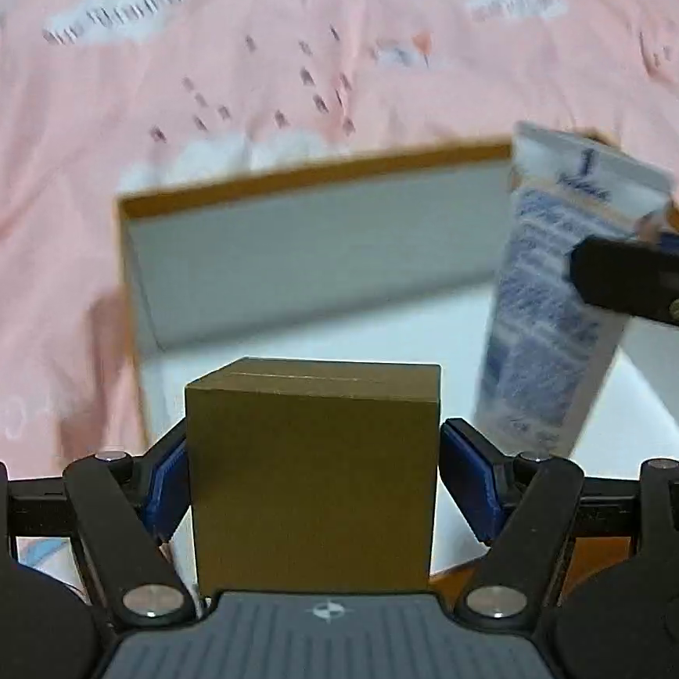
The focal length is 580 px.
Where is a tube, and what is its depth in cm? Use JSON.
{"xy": [555, 310], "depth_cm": 15.5}
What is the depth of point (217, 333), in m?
0.34
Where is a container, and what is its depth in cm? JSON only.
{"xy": [325, 247], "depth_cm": 32.6}
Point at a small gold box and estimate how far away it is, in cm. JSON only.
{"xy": [314, 478], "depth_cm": 11.7}
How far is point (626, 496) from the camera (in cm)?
8.3
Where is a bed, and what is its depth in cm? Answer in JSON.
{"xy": [27, 177], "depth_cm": 42.4}
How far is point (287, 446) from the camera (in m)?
0.12
